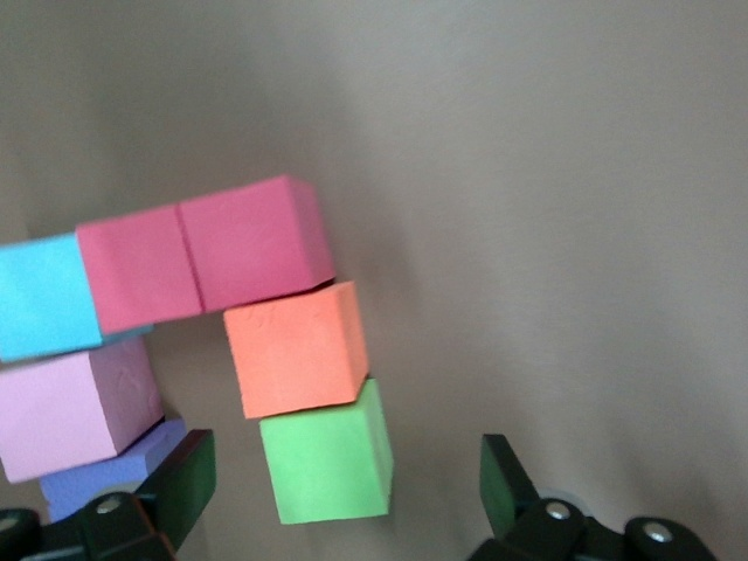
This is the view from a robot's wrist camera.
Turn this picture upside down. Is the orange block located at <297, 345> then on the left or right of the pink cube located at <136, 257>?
left
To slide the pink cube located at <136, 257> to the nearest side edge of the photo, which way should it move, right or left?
left
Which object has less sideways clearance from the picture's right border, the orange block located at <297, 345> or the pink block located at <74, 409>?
the orange block
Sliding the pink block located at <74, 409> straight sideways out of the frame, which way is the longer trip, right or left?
right
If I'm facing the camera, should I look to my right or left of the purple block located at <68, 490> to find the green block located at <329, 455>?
left
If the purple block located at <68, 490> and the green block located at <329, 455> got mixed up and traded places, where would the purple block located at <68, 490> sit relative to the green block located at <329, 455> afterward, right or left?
right
